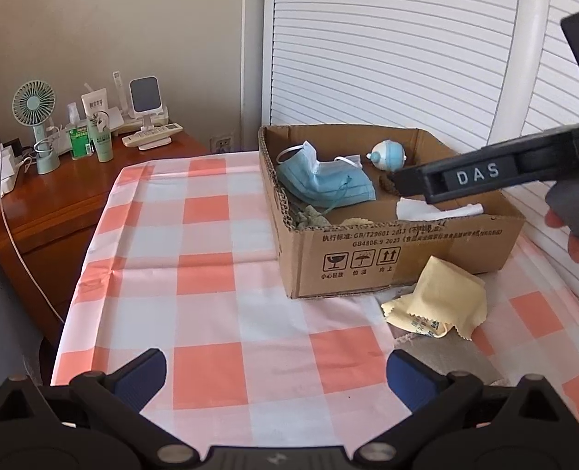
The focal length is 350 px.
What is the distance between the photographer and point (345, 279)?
29.6 cm

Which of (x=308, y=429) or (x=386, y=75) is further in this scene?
(x=386, y=75)

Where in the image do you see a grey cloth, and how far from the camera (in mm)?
(447,358), 236 mm

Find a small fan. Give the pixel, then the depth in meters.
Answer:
[34,113], 0.557 meters

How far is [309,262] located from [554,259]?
45.2cm

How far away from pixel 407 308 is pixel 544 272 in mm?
239

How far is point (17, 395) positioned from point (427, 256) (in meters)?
0.311

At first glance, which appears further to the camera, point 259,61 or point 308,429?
point 259,61

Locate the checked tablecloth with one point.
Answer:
(207, 284)

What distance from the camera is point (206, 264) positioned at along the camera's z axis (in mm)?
335

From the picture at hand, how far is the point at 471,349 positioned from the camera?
239mm

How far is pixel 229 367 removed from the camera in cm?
24.8

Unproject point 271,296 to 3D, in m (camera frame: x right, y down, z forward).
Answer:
(-0.016, 0.055, 0.307)

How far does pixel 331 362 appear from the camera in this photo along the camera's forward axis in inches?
10.04

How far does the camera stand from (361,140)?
488 mm

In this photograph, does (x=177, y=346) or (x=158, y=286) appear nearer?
(x=177, y=346)

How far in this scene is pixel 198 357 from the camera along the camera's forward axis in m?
0.252

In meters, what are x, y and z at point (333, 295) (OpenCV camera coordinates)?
(0.041, 0.055, 0.309)

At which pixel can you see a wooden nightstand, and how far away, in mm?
(63, 210), 511 mm

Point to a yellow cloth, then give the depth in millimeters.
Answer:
(442, 298), 261 millimeters

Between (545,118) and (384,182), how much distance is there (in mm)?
289

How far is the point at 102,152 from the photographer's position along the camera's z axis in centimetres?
63.3
